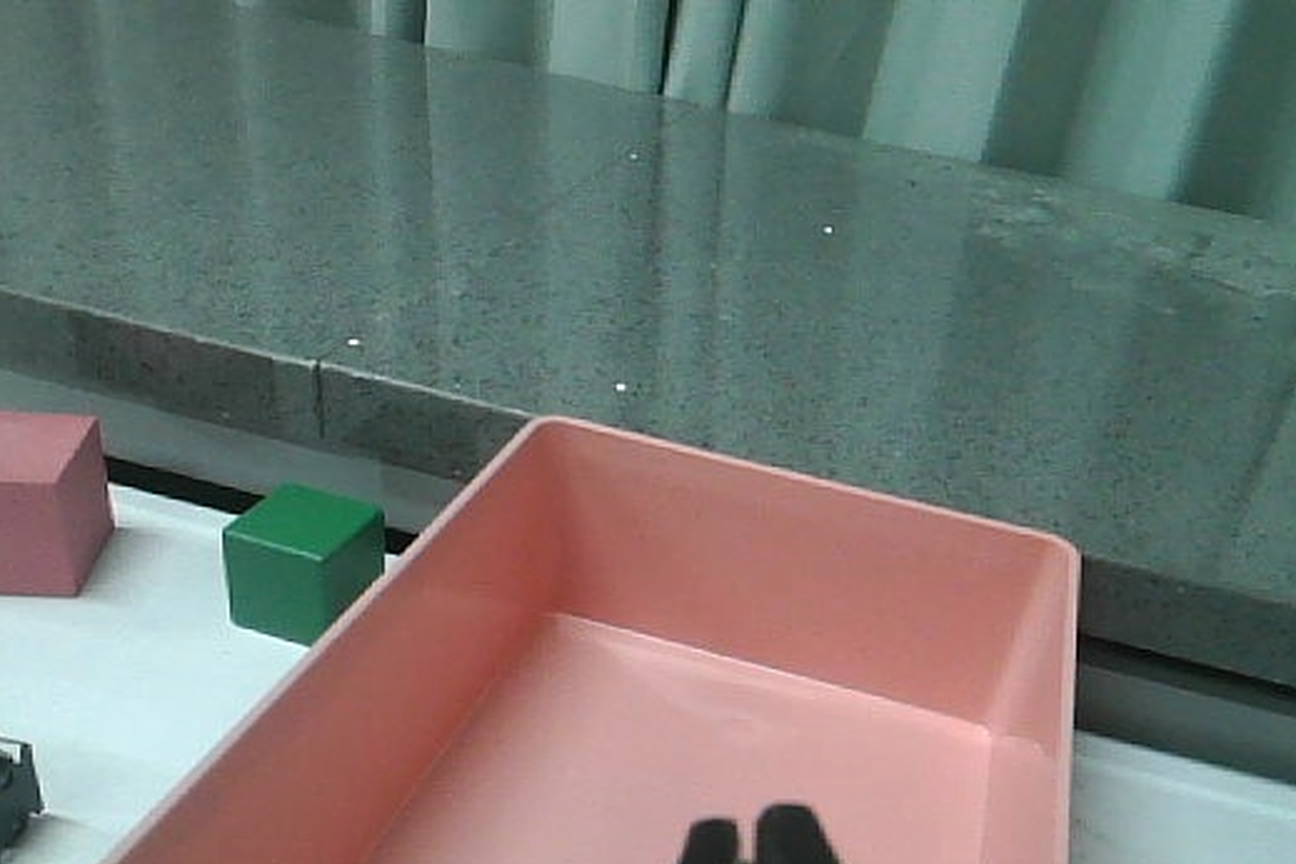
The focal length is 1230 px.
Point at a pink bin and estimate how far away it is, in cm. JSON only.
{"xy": [643, 635], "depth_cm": 57.6}
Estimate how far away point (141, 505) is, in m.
0.62
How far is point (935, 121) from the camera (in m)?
1.08
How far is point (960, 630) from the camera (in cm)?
53.6
